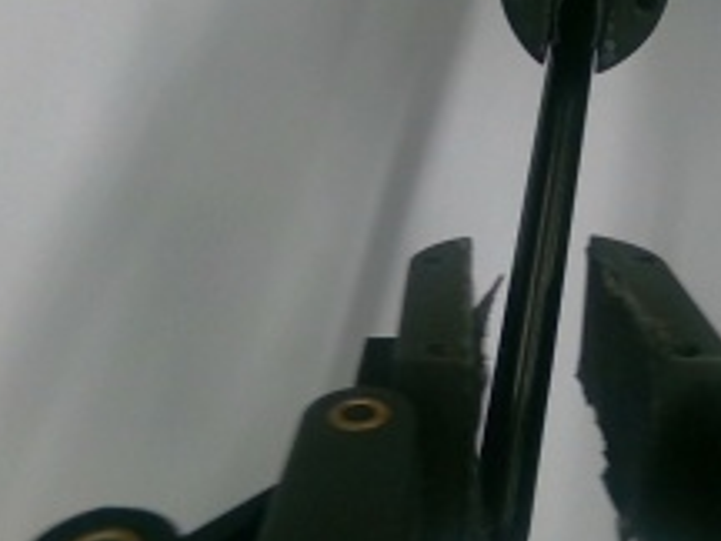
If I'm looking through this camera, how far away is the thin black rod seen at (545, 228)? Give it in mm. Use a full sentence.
From the lens, the thin black rod seen at (545, 228) is about 87 mm away.
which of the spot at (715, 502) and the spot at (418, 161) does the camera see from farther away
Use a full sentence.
Checking the spot at (715, 502) against the spot at (418, 161), the farther from the camera turns out to be the spot at (418, 161).
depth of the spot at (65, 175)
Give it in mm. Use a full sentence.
The depth of the spot at (65, 175) is 213 mm.
